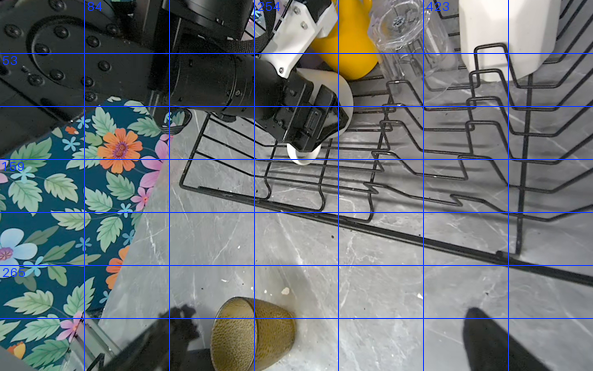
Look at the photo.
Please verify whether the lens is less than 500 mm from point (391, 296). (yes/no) yes
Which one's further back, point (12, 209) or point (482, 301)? point (12, 209)
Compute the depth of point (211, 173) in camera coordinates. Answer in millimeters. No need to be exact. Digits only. 586
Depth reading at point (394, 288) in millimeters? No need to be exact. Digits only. 302
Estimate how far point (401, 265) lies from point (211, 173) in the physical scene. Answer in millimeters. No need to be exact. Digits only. 415
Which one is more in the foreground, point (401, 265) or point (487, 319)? point (487, 319)
